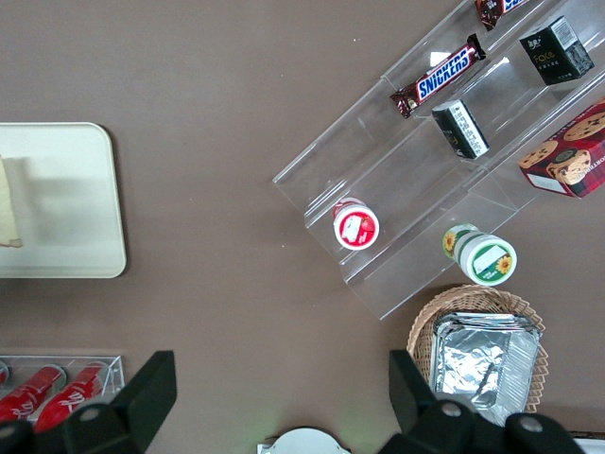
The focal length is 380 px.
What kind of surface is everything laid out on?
A plain brownish-grey tabletop
What's the camera's distance to pixel (302, 81)? Answer in a sentence.
The estimated depth of pixel (302, 81) from the camera is 56.3 cm.
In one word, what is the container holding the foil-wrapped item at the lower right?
Basket
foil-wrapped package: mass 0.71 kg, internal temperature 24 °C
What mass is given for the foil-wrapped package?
0.71 kg
Pixel (146, 158): more than 80 cm from the lens or not? (yes/no)
no
what is distance of the tray at (66, 198) to the camera
Answer in a sentence.
The camera is separated from the tray at (66, 198) by 61.9 cm.
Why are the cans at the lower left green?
They aren't green; they're red
